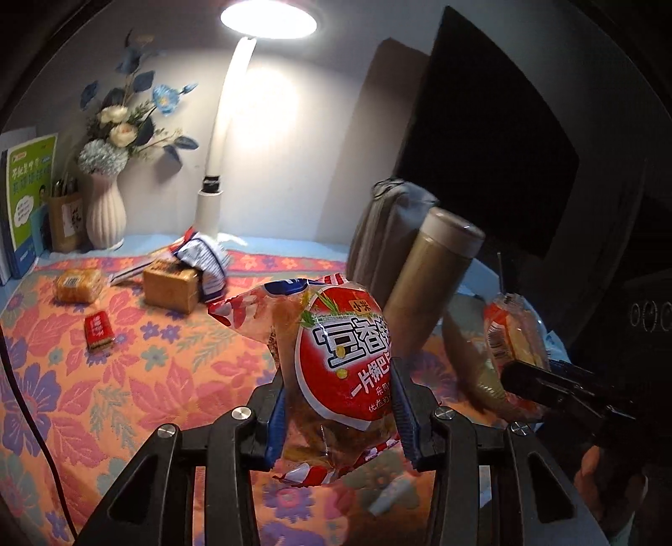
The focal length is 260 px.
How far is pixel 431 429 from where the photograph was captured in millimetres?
72

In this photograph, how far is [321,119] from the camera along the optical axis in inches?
17.86

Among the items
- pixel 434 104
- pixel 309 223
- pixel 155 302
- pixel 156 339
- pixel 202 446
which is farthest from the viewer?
pixel 309 223

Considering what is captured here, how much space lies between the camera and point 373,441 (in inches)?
4.00

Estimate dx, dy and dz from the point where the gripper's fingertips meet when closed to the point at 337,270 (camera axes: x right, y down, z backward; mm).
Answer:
(-1, -87, -370)

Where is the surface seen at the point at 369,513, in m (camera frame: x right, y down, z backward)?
(0.027, 0.183, -0.161)

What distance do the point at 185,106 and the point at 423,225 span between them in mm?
484

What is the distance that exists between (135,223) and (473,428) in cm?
64.2

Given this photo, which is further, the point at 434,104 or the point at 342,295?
the point at 434,104

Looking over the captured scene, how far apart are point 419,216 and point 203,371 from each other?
0.995 ft

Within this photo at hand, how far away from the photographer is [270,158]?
1.556ft

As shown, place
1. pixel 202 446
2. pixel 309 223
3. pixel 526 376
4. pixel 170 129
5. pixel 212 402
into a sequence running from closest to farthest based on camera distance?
pixel 202 446, pixel 526 376, pixel 212 402, pixel 170 129, pixel 309 223

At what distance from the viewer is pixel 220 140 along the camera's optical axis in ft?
1.173

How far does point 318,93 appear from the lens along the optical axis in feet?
1.357

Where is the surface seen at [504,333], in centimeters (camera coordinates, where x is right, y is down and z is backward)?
(9.2, 2.0, -12.0)

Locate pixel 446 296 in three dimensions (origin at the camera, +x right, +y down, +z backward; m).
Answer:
(0.123, -0.001, -0.274)

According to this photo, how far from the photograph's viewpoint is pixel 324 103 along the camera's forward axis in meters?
0.433

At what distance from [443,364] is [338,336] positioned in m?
0.303

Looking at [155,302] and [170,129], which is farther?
[170,129]

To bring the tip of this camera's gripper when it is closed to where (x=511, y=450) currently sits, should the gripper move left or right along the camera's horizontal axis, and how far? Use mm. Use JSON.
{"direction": "right", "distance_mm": 51}

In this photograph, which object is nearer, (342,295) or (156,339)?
(342,295)

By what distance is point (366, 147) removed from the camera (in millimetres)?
525

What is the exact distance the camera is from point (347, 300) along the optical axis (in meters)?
0.118

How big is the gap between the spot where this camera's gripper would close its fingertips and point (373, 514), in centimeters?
15.6

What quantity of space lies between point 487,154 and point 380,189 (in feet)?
1.569

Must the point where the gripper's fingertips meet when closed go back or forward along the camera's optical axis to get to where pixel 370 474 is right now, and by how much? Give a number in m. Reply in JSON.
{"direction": "forward", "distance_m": 0.065}

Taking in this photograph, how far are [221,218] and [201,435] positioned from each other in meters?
0.536
